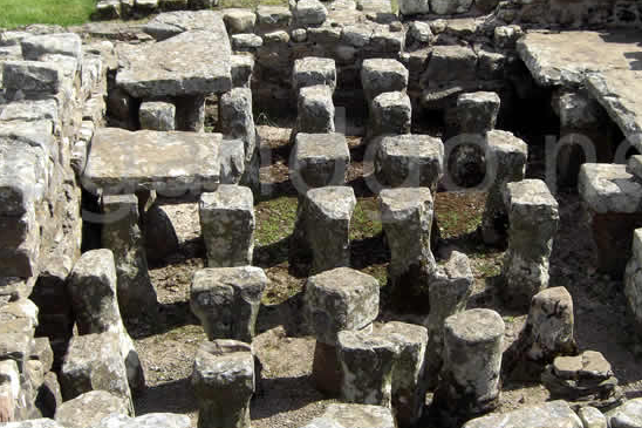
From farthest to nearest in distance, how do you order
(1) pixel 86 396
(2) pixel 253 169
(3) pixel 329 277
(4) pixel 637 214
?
(2) pixel 253 169 > (4) pixel 637 214 > (3) pixel 329 277 > (1) pixel 86 396

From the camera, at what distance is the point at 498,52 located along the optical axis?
12363 mm

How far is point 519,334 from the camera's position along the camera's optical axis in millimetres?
8252

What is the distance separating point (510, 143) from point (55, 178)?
4375mm

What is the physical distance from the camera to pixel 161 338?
8642mm

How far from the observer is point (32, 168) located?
740 cm

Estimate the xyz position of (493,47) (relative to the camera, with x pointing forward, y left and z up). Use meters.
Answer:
(12.46, -2.15, 2.07)

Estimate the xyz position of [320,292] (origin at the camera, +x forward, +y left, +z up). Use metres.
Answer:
(7.42, 0.00, -0.57)

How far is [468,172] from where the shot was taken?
11.1 metres

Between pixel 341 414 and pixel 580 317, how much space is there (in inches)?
136

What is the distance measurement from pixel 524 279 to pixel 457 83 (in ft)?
13.1

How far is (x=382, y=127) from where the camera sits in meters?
11.0

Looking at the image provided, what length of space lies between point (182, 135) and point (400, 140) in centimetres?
209

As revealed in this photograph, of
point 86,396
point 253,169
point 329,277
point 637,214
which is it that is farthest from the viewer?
point 253,169

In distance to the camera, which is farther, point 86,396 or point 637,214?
point 637,214

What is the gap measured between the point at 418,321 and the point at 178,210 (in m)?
2.91

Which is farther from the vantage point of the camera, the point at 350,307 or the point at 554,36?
the point at 554,36

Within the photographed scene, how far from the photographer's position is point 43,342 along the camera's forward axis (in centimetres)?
751

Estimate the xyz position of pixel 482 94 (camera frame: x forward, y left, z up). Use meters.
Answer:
(11.17, -1.80, 1.33)

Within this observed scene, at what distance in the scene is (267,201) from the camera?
10884 mm

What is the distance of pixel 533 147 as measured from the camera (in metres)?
12.1

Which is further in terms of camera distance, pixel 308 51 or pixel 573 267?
pixel 308 51

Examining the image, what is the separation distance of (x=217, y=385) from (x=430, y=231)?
320 cm
